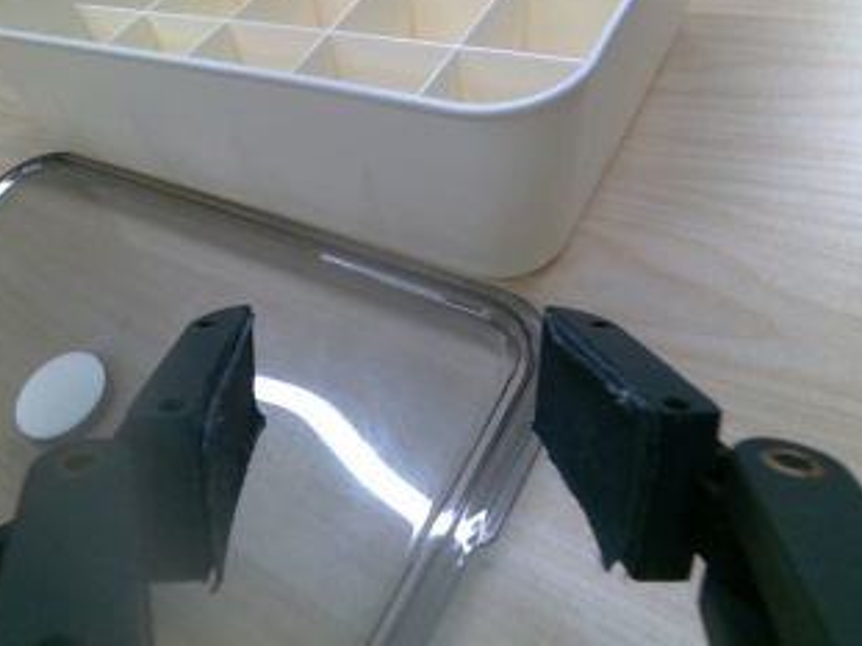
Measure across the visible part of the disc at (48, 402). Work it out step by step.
Physical span ≈ 3.7 cm
Opposite edges: (13, 420), (108, 372)
Span in the image = √((108 - 13)² + (420 - 372)²) = 106 px
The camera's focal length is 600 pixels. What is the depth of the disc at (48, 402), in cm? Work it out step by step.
Depth = focal length × physical span / span in the image = 600 × 3.7 / 106 = 20.9 cm
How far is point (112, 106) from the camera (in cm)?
24.8
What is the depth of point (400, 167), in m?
0.181
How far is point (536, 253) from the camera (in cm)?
19.9
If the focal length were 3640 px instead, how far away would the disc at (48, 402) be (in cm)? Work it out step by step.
Depth = focal length × physical span / span in the image = 3640 × 3.7 / 106 = 127.1 cm
